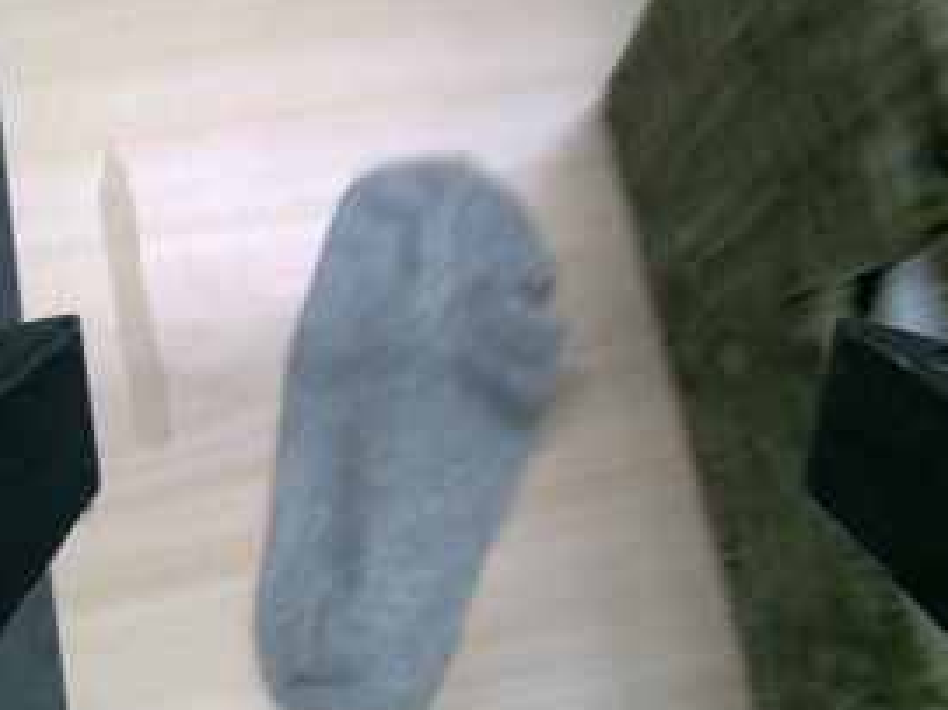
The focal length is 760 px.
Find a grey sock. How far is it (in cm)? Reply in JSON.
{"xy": [421, 389], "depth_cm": 21.5}
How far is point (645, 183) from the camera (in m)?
0.21
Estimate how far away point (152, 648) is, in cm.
19.7
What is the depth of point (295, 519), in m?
0.21
